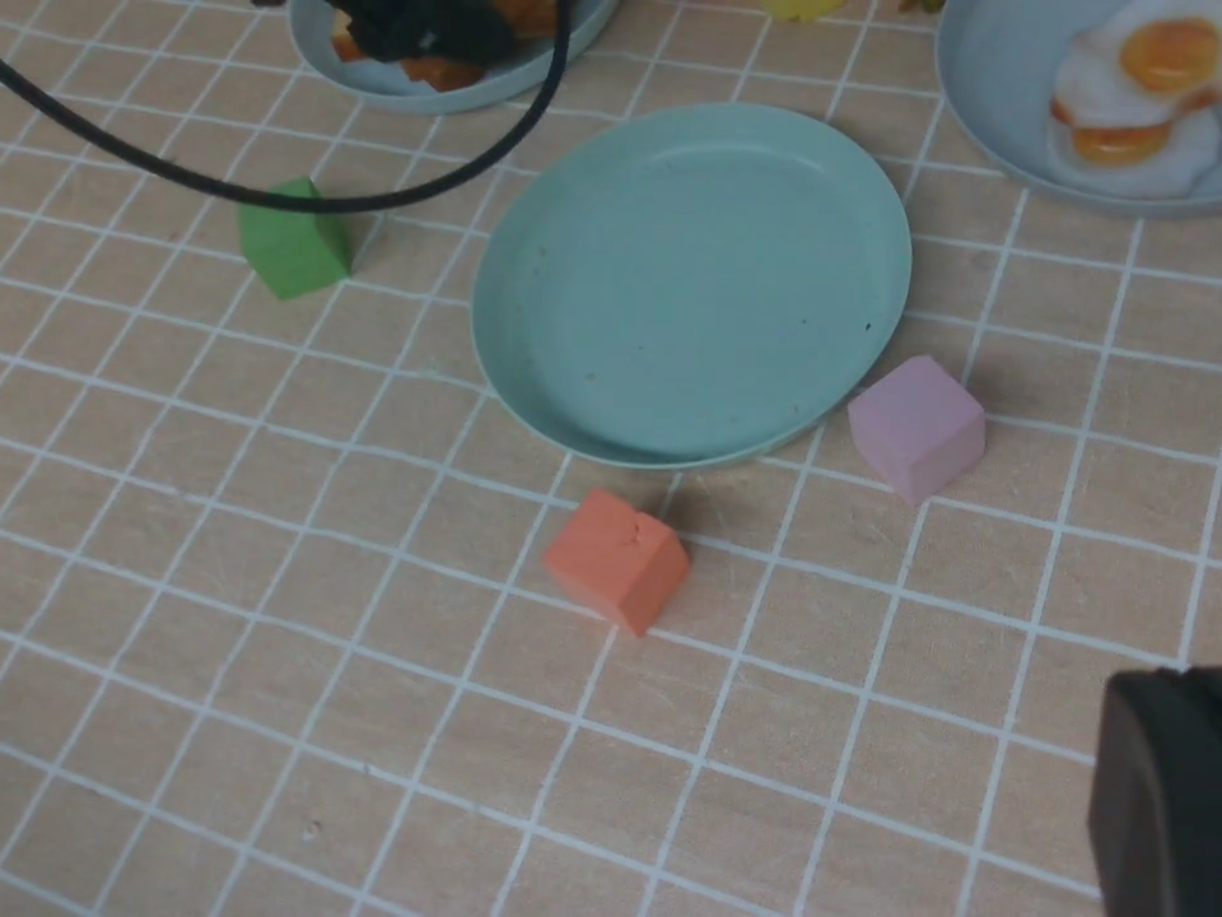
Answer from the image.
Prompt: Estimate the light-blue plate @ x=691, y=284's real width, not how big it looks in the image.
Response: 18 centimetres

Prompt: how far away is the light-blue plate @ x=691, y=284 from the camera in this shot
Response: 50 centimetres

